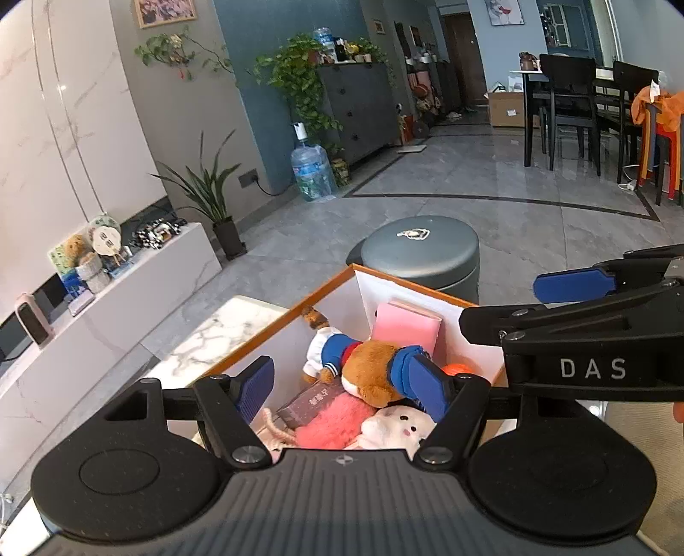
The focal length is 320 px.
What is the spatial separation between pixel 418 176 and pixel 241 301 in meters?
1.968

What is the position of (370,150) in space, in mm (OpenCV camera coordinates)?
(218, -1192, 2638)

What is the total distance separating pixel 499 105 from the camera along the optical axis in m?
3.146

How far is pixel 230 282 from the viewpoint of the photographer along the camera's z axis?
153.8 cm

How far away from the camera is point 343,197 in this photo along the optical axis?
7.066ft

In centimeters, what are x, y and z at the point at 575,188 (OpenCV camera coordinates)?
(144.2, -61.0, 155.4)

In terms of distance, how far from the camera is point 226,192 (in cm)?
192.8

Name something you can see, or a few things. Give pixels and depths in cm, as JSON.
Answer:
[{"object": "orange-rimmed white box", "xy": [329, 286], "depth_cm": 34.3}, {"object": "small box", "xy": [310, 402], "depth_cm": 26.4}, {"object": "dark grey lidded bin", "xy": [421, 257], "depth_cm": 56.6}, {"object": "white plush", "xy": [398, 428], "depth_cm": 23.0}, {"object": "pink wallet", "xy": [404, 327], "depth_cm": 30.6}]

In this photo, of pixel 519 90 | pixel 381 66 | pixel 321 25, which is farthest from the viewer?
pixel 519 90

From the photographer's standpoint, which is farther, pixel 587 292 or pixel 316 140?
pixel 316 140

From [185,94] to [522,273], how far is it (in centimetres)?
202.3

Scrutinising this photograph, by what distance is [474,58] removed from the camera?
461.3 cm

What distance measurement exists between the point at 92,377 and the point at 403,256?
1.440 metres

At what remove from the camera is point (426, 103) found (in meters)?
4.022

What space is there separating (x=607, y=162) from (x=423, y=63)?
11.023 feet

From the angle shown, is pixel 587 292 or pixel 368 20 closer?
pixel 587 292

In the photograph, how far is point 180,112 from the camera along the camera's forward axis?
151.7 cm

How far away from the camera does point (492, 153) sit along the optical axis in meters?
2.392
